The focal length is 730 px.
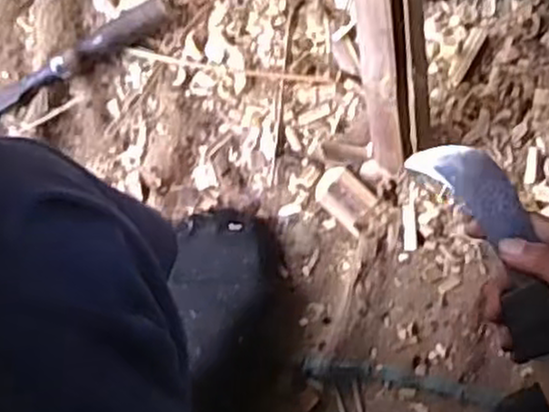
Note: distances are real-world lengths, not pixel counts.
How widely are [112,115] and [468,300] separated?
0.362 m

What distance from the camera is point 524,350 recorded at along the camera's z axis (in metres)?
0.514

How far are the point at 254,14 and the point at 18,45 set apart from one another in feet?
0.662

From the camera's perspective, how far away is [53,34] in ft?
2.273

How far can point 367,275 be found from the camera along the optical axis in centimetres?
67.2

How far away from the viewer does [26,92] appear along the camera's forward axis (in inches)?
26.99

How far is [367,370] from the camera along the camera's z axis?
26.54 inches

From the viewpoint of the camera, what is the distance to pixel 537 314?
20.00 inches

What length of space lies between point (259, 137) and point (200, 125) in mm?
53

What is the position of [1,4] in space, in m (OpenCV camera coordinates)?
(-0.228, -0.177, 0.693)

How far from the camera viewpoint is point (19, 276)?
0.242m

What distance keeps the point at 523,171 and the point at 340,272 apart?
0.195m

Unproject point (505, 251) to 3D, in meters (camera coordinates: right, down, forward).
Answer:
(0.169, 0.035, 0.515)

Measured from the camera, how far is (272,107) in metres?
0.678

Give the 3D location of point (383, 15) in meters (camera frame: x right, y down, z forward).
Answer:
(0.079, -0.139, 0.523)

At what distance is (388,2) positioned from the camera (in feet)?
1.688

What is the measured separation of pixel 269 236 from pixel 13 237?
1.449ft
